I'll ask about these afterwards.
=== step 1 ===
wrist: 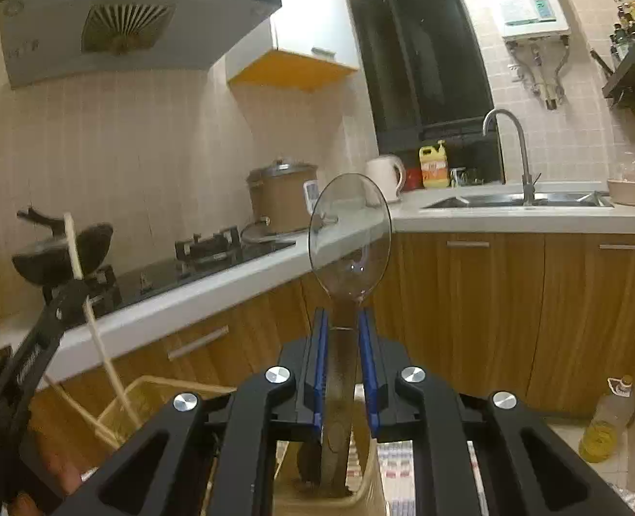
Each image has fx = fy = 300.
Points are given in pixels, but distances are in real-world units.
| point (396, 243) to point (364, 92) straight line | 100.2 cm. |
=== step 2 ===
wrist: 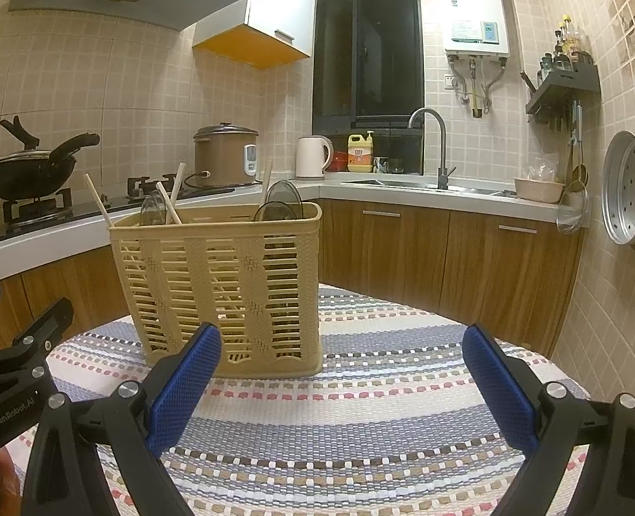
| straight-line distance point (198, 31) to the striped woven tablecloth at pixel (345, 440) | 158.6 cm. |
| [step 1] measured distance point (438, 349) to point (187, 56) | 152.5 cm. |
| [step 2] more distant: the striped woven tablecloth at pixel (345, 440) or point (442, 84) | Point (442, 84). |
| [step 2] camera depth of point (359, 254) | 117.4 cm. |
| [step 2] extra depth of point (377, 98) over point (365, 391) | 131.0 cm. |
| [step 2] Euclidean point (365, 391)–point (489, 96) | 155.6 cm. |
